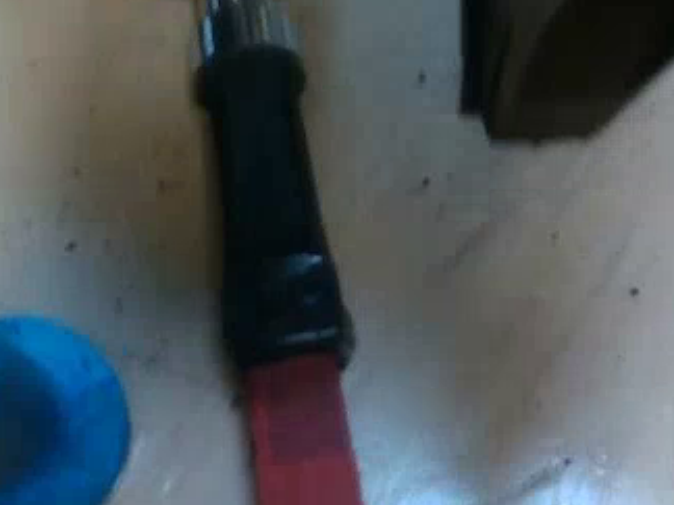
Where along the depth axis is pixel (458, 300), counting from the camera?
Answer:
28.5cm
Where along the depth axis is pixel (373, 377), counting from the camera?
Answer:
28.0cm
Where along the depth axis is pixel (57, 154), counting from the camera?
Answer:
29.7cm
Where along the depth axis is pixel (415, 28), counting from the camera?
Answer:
30.6cm
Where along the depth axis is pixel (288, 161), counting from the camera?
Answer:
27.0cm
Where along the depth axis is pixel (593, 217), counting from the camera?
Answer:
29.1cm
